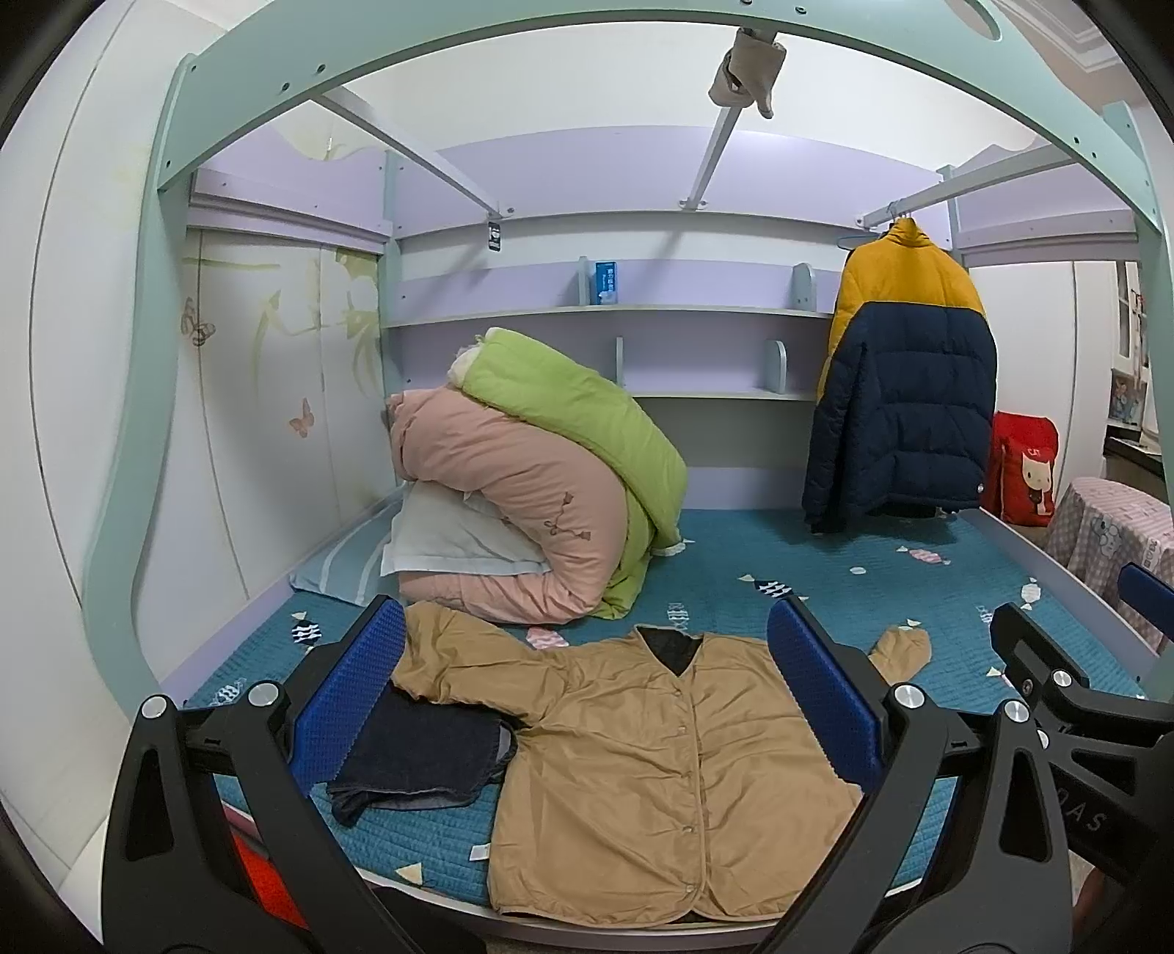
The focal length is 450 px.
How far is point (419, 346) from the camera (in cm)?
135.5
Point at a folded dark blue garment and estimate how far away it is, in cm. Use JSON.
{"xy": [426, 756], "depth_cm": 48.1}
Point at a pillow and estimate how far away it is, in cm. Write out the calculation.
Pixel: (441, 544)
Edges: (465, 493), (465, 574)
Size in the image = 574 − 493 = 81 px
True size ≈ 16.6 cm
Depth = focal length × true size / size in the image = 450 × 16.6 / 81 = 92.2 cm
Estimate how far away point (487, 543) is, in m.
0.882
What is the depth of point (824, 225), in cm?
106.3
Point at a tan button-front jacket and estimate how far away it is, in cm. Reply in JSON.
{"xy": [646, 778], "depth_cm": 49.4}
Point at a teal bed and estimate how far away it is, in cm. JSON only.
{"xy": [771, 588], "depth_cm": 96.1}
